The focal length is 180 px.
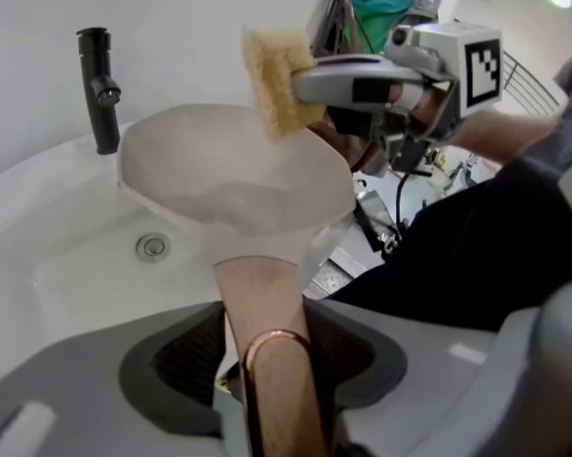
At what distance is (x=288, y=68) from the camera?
0.107m

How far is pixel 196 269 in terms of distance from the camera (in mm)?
280

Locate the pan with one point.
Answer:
[231,170]

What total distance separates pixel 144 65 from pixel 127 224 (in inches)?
12.21

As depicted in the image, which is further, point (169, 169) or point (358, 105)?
point (169, 169)

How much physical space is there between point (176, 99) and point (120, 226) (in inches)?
11.67

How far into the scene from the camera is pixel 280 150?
29.7cm

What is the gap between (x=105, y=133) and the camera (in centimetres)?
16.8

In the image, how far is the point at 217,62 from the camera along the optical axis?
0.300 m

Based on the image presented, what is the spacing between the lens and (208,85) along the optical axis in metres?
0.330

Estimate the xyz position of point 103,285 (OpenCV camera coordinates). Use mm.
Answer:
(-284, 98, 197)

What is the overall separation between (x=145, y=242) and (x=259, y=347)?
0.309 metres

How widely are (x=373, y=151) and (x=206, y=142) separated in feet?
1.499

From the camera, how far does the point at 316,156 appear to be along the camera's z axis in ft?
0.901

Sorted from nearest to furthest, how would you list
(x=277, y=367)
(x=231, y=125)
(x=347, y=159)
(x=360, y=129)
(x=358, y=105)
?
(x=277, y=367), (x=358, y=105), (x=360, y=129), (x=231, y=125), (x=347, y=159)

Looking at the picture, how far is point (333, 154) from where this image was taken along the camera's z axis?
26.0 cm

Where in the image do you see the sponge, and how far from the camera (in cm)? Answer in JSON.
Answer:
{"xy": [274, 78], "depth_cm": 10.7}

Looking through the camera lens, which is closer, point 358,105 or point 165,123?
point 358,105

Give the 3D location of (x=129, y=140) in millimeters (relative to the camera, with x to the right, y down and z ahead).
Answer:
(-189, -108, 158)
